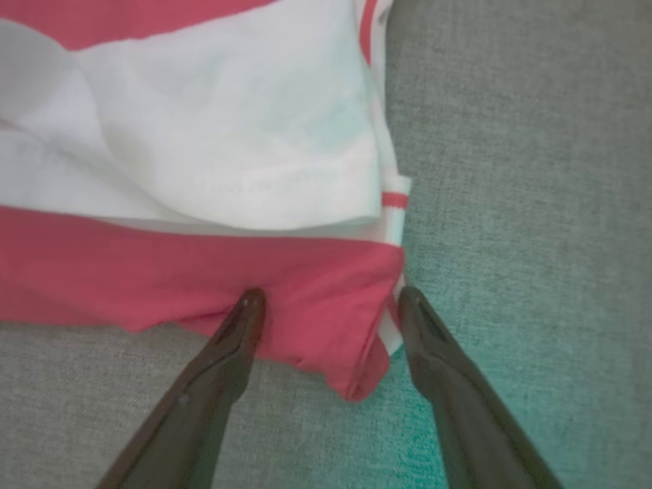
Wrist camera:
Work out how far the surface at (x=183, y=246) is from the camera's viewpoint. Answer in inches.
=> 3.6 in
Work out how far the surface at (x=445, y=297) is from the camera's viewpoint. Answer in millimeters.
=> 102 mm
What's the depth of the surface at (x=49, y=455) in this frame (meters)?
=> 0.098 m
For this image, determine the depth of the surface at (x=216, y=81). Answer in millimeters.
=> 90 mm
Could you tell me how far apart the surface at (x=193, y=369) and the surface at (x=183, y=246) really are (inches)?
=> 1.3 in
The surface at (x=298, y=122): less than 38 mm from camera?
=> No
